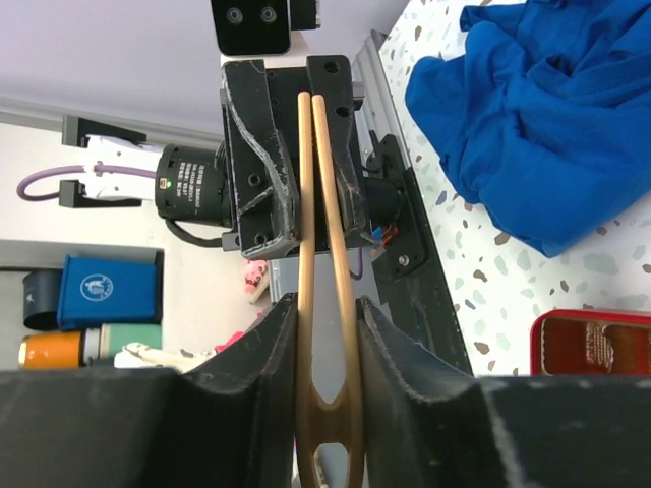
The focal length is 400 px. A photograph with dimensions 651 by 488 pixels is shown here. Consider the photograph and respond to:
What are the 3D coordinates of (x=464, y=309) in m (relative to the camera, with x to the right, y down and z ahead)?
(0.142, 0.065, 0.435)

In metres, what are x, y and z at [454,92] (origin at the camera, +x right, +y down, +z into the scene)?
(0.129, -0.170, 0.427)

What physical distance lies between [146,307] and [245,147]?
8.125ft

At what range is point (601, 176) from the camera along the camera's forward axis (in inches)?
9.83

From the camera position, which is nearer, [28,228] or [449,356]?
[449,356]

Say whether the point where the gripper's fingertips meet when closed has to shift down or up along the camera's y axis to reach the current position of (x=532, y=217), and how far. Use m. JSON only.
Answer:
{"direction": "up", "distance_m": 0.041}

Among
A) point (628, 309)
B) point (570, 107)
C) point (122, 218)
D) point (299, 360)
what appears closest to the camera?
point (299, 360)

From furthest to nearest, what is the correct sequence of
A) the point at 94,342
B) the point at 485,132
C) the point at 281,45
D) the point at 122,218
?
the point at 122,218 → the point at 94,342 → the point at 485,132 → the point at 281,45

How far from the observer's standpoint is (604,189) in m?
0.25

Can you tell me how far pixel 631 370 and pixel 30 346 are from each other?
102.87 inches

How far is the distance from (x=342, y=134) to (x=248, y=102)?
0.05 metres

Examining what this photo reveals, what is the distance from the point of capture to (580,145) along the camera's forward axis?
0.27m

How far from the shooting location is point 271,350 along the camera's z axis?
0.09m

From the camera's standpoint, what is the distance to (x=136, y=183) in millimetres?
389

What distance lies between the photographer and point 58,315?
2.15 metres

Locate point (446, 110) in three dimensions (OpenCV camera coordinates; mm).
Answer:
(127, -158, 450)

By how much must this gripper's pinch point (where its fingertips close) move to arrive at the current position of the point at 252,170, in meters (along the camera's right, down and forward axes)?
(-0.038, -0.057, 0.047)

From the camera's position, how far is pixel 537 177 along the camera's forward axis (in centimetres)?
27.6

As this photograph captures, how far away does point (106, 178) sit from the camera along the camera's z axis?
0.39 m

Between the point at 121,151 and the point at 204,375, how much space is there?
38.3 cm

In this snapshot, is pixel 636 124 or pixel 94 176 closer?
pixel 636 124

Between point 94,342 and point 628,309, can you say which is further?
point 94,342

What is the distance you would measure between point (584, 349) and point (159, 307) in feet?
8.21

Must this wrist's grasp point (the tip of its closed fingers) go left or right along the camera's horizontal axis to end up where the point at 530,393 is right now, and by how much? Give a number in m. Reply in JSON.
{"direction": "right", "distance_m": 0.018}

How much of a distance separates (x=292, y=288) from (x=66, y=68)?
0.58m

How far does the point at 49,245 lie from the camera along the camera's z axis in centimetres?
225.8

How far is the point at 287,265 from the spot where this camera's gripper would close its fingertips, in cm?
80.1
